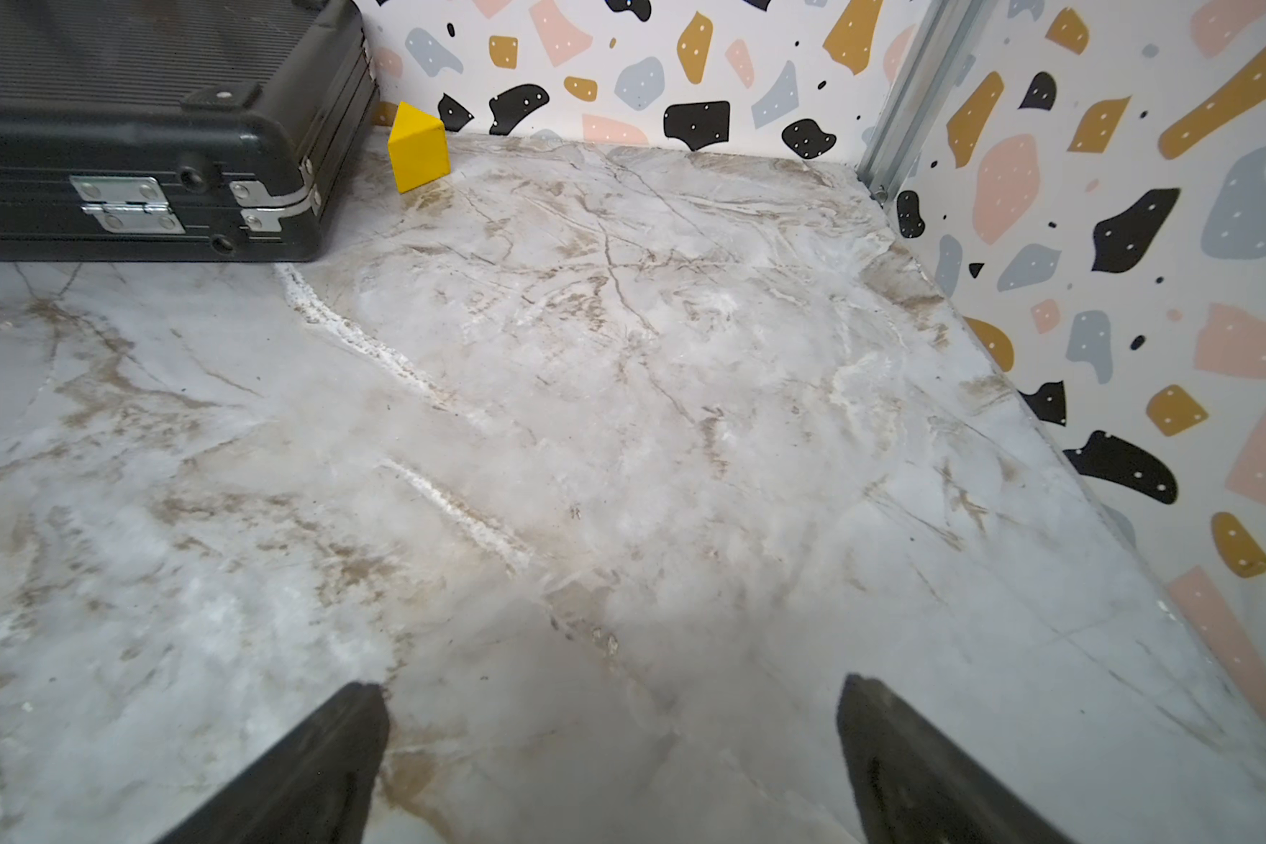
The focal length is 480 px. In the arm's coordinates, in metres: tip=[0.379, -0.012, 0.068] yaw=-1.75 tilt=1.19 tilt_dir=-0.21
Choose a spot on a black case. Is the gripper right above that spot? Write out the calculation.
Black case: pixel (147, 130)
Spot straight below the gripper: (599, 760)
Offset right in the picture ≈ -0.197 m
Offset up in the picture ≈ 0.189 m
Picture right, in the arm's axes = (cos(yaw), sin(yaw)) = (cos(-1.75), sin(-1.75)) = (-0.178, -0.984)
Picture up, in the arm's axes = (-sin(yaw), cos(yaw)) = (0.984, -0.178)
Move = offset right × picture right + offset up × picture up = -0.197 × (-0.178, -0.984) + 0.189 × (0.984, -0.178) = (0.221, 0.160) m
Goal = tip + move = (0.379, -0.012) + (0.221, 0.160) = (0.600, 0.148) m
Length of the move = √(0.221² + 0.160²) = 0.273 m
Lined up (within 0.02 m)? 0.273 ≥ 0.02, so no
